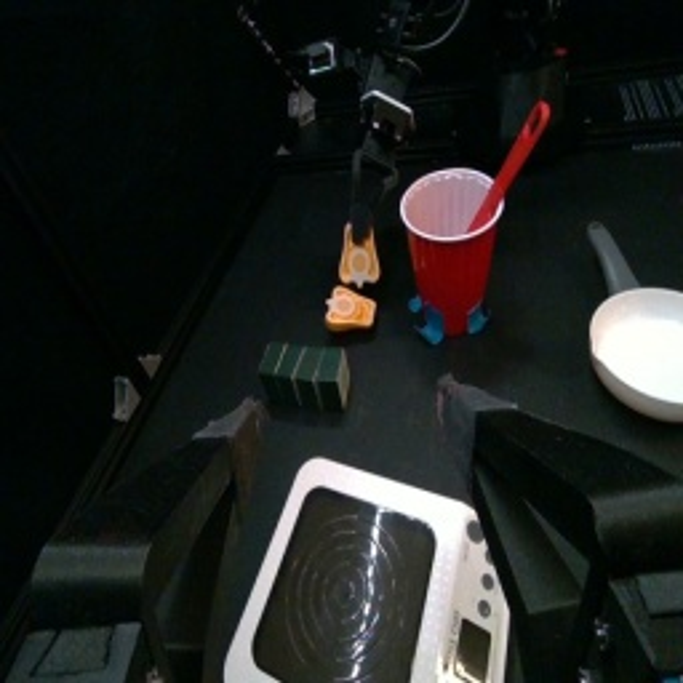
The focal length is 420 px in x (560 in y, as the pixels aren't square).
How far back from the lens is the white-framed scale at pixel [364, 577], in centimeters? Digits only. 31.8
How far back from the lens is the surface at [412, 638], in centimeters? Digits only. 28.7
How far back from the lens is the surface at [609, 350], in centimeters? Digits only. 38.9
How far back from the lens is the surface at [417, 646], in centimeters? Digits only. 28.2
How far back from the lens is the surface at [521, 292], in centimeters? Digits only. 46.6
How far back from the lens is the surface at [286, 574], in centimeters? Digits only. 33.2
